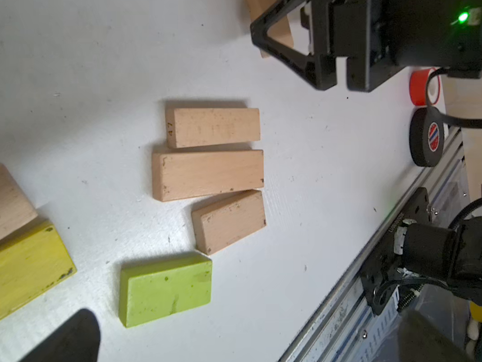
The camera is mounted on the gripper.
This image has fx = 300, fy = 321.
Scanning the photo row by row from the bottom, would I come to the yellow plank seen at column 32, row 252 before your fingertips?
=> No.
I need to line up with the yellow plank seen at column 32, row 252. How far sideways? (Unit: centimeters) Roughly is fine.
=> Left by 11 centimeters.
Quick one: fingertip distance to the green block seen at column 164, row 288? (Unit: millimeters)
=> 116 millimeters.
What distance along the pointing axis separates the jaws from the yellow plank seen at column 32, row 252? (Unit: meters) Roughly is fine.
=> 0.05 meters.
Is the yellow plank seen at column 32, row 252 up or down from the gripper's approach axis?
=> Down.
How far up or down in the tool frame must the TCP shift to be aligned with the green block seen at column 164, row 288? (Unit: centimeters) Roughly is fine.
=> Down by 7 centimeters.
